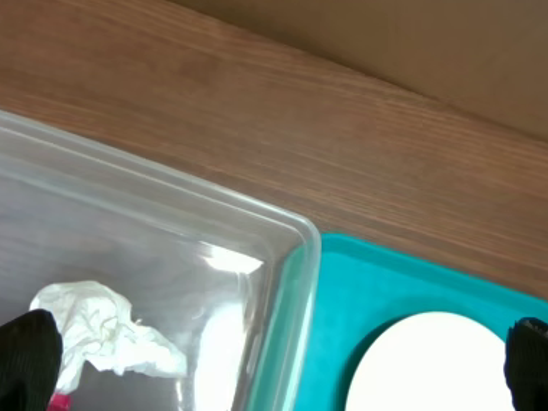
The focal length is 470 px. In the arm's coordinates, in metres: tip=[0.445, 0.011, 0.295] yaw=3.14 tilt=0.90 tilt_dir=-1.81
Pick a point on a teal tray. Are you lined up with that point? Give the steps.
Teal tray: at (381, 286)
Going straight down, the gripper lands at: (173, 362)
Gap right in the image: about 0.182 m
Gap up in the image: about 0.067 m
Image right, in the arm's axes = (cos(yaw), sin(yaw)) = (cos(3.14), sin(3.14)) = (-1.000, 0.002)
Image up, in the arm's axes = (-sin(yaw), cos(yaw)) = (-0.002, -1.000)
Move = gap right * image right + gap up * image up = 0.182 * (-1.000, 0.002) + 0.067 * (-0.002, -1.000) = (-0.182, -0.067) m
Target = tip + move = (0.445, 0.011) + (-0.182, -0.067) = (0.263, -0.056) m
Distance to move = sqrt((-0.182)^2 + (-0.067)^2) = 0.194 m
Lined up (within 0.02 m)? 0.194 >= 0.02, so no
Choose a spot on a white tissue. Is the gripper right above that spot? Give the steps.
White tissue: at (121, 345)
Going straight down, the gripper lands at: (173, 362)
Gap right in the image: about -0.038 m
Gap up in the image: about 0.010 m
Image right, in the arm's axes = (cos(yaw), sin(yaw)) = (cos(3.14), sin(3.14)) = (-1.000, 0.002)
Image up, in the arm's axes = (-sin(yaw), cos(yaw)) = (-0.002, -1.000)
Move = gap right * image right + gap up * image up = -0.038 * (-1.000, 0.002) + 0.010 * (-0.002, -1.000) = (0.038, -0.010) m
Target = tip + move = (0.445, 0.011) + (0.038, -0.010) = (0.483, 0.001) m
Distance to move = sqrt(0.038^2 + (-0.010)^2) = 0.039 m
Lined up (within 0.02 m)? 0.039 >= 0.02, so no
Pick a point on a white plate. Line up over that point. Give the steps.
White plate: at (430, 374)
Going straight down, the gripper lands at: (173, 362)
Gap right in the image: about 0.224 m
Gap up in the image: about -0.008 m
Image right, in the arm's axes = (cos(yaw), sin(yaw)) = (cos(3.14), sin(3.14)) = (-1.000, 0.002)
Image up, in the arm's axes = (-sin(yaw), cos(yaw)) = (-0.002, -1.000)
Move = gap right * image right + gap up * image up = 0.224 * (-1.000, 0.002) + (-0.008) * (-0.002, -1.000) = (-0.224, 0.008) m
Target = tip + move = (0.445, 0.011) + (-0.224, 0.008) = (0.221, 0.019) m
Distance to move = sqrt((-0.224)^2 + 0.008^2) = 0.224 m
Lined up before the move (within 0.02 m)? 0.224 >= 0.02, so no
